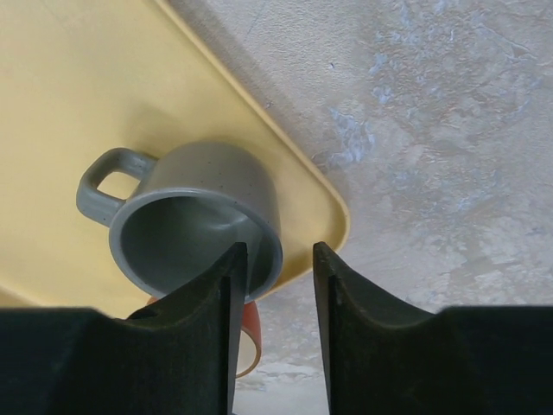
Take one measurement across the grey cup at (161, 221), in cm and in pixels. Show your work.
Physical size ≈ 7.0 cm
Opposite edges: (97, 221), (278, 221)
Apparent size = 278 − 97 = 181 px
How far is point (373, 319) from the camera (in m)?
0.07
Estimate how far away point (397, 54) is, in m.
0.14
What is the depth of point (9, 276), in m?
0.22
